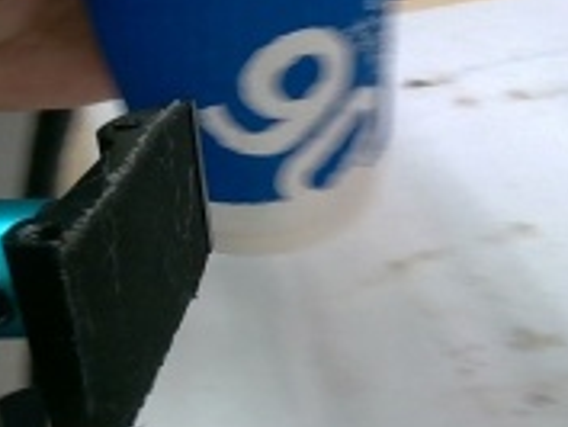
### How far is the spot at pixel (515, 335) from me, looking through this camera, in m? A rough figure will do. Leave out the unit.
0.28

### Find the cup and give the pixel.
(239, 36)

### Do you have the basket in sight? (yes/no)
no

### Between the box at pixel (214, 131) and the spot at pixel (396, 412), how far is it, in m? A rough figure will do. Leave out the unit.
not in the image

